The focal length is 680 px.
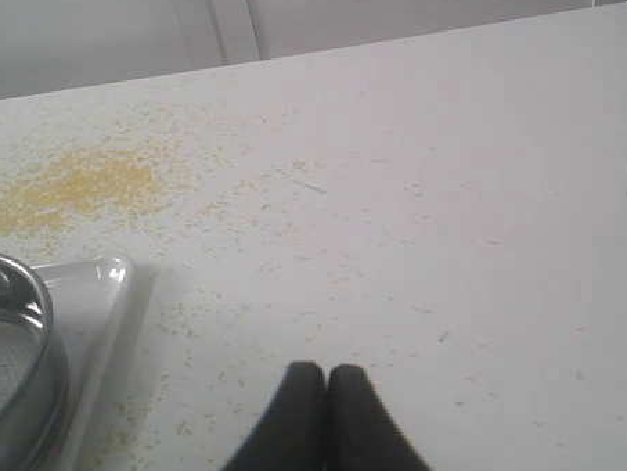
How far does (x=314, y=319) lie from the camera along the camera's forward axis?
38.6 centimetres

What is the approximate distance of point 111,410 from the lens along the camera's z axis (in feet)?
1.185

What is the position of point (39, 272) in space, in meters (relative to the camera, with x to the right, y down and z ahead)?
(-0.184, 0.025, 0.465)

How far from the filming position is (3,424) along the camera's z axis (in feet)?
0.984

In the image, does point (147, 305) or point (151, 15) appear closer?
point (147, 305)

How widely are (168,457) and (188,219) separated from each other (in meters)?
0.207

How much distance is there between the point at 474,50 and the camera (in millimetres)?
638

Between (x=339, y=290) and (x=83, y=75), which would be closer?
(x=339, y=290)

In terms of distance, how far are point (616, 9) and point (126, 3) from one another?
2.473ft

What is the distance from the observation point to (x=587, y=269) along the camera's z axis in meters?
0.377

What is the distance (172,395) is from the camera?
0.361m

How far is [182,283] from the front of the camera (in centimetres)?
43.6

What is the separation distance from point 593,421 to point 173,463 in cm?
19.4

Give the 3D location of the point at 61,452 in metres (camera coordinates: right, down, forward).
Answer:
(-0.124, 0.107, 0.342)

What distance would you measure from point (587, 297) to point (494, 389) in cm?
8.0

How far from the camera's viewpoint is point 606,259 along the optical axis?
1.246 ft

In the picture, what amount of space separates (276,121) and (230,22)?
0.569 meters

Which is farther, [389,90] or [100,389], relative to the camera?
[389,90]

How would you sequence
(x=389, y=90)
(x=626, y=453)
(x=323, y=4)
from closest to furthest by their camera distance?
(x=626, y=453) < (x=389, y=90) < (x=323, y=4)

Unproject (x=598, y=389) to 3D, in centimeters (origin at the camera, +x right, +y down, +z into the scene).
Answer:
(13.2, 7.1, 31.6)

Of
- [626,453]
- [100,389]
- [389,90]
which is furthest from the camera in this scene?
[389,90]

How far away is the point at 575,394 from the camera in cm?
31.7

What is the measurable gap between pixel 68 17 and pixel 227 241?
2.697 feet
